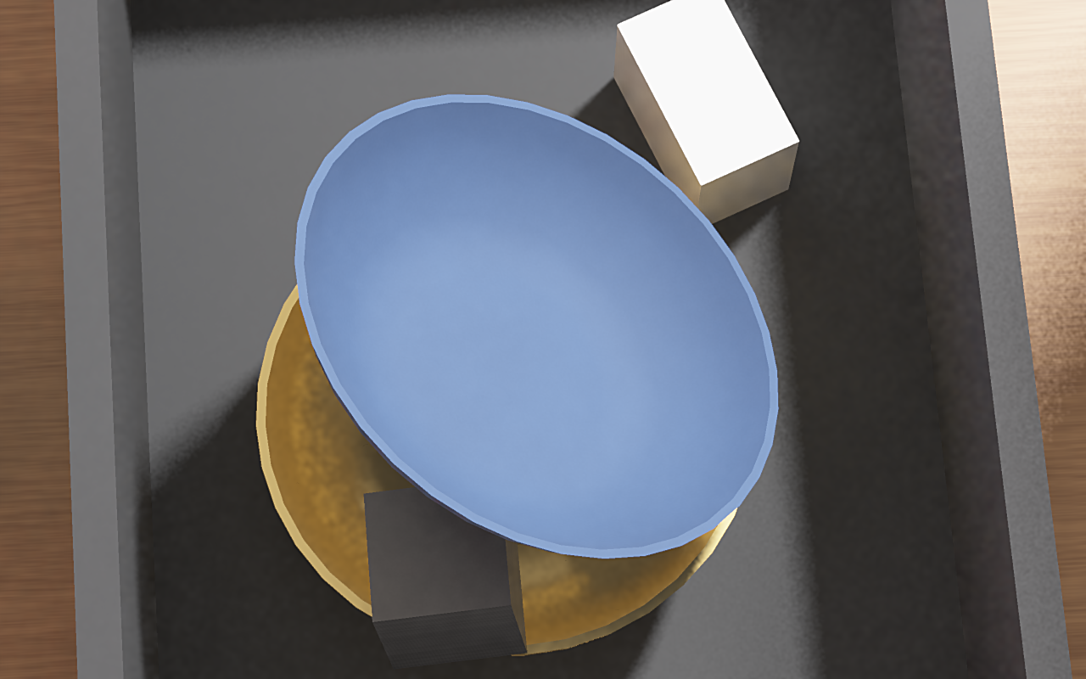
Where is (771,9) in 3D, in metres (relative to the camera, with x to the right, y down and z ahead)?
(0.082, -0.118, 1.220)

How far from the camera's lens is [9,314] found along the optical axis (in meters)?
1.19

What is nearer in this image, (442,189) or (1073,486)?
(442,189)

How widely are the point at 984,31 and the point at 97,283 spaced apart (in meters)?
0.29

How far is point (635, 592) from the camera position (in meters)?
1.12

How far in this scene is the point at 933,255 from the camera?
3.804ft

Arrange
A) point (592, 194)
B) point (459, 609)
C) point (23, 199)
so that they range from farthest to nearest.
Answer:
point (23, 199)
point (592, 194)
point (459, 609)

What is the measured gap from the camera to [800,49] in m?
1.22

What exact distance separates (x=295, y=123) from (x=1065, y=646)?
34.6 cm

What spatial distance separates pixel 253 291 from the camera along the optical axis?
118.7 cm

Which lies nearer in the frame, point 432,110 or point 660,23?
point 432,110

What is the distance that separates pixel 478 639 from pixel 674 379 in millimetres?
108

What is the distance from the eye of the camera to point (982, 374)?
1.07 meters

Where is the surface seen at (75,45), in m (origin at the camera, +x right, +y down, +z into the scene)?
(-0.150, -0.094, 1.088)

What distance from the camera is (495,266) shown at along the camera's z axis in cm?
110.4

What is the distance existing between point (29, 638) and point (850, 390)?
0.29 metres

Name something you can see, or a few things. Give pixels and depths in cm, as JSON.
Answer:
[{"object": "bowl", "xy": [535, 327], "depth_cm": 109.8}]

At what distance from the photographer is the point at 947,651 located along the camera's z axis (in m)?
1.15
